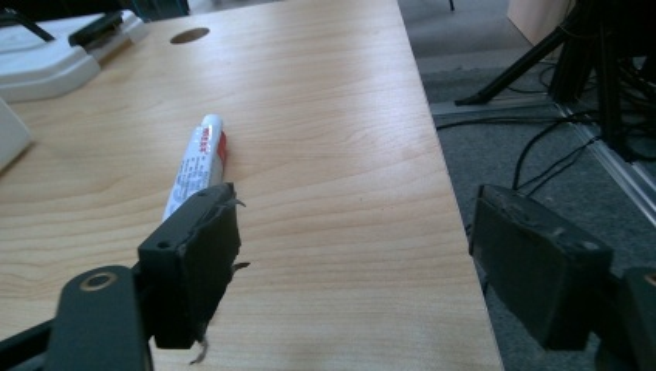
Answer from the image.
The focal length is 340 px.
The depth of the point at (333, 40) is 331 millimeters.
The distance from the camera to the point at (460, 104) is 1261 millimeters.
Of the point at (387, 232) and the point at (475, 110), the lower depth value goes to the point at (387, 232).
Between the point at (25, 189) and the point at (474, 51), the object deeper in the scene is the point at (474, 51).
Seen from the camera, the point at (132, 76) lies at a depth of 349 millimeters.
